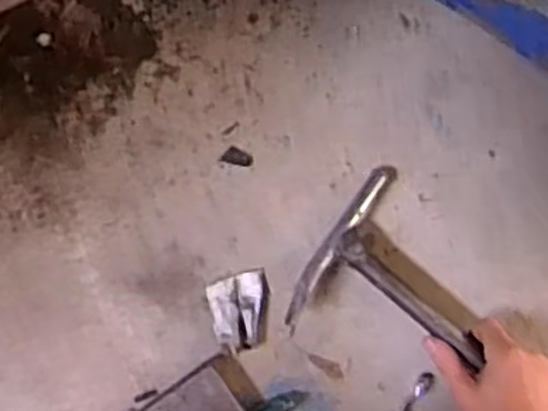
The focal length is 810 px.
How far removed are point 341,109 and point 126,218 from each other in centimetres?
21.0

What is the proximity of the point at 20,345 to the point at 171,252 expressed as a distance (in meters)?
0.14

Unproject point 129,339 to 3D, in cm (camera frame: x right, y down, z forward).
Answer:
(-12.1, 11.4, 68.7)

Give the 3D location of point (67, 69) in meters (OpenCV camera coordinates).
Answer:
(-0.173, -0.113, 0.704)

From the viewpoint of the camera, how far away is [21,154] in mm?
693

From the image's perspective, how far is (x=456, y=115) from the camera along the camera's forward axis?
732 millimetres

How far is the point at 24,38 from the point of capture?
2.299 ft

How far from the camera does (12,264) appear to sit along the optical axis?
26.93 inches

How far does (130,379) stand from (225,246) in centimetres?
13.7

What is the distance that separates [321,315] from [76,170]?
241mm

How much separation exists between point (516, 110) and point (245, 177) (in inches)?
10.17

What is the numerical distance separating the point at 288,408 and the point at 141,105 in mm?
288

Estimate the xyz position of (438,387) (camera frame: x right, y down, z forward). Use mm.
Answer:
(145, 160, 694)

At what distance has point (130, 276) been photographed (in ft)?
2.27

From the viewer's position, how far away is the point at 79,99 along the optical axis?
0.70m

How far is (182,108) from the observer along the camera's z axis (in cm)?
70.9

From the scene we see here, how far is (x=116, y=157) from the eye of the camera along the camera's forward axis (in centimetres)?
70.2

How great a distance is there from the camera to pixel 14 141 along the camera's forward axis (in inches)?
27.27
